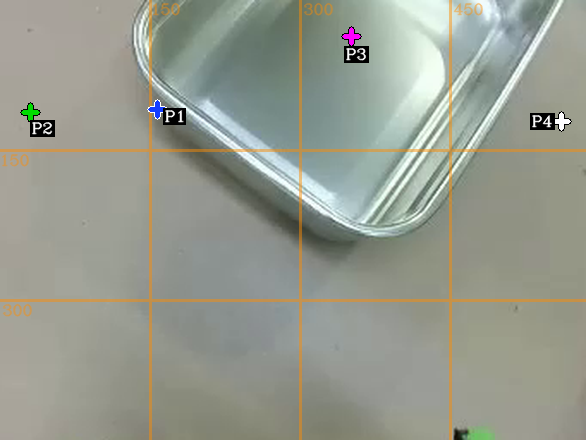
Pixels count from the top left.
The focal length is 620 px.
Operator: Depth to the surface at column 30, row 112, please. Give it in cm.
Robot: 25 cm.
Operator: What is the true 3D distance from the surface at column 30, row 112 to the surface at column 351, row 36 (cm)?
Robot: 15 cm.
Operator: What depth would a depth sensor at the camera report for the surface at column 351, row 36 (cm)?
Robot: 29 cm.
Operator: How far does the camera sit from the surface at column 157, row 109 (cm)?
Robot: 26 cm.
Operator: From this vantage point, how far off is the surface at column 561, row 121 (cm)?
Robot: 30 cm.
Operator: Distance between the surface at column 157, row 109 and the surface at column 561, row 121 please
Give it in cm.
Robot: 20 cm.
